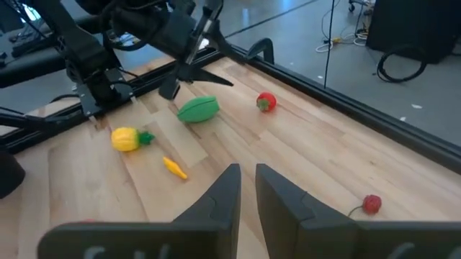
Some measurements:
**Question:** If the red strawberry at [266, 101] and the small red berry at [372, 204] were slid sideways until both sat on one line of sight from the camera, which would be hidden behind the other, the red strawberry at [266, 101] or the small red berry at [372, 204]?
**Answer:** the red strawberry

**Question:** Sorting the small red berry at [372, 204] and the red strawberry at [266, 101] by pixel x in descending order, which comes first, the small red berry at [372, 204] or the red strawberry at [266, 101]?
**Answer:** the small red berry

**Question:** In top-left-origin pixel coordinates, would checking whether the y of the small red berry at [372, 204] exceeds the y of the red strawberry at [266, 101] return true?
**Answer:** yes

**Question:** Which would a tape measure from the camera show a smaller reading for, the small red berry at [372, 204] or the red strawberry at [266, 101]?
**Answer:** the small red berry

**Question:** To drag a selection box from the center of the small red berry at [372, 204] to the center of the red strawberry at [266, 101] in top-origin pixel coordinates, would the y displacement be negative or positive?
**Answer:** negative

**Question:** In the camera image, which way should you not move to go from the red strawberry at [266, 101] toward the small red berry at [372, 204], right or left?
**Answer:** left

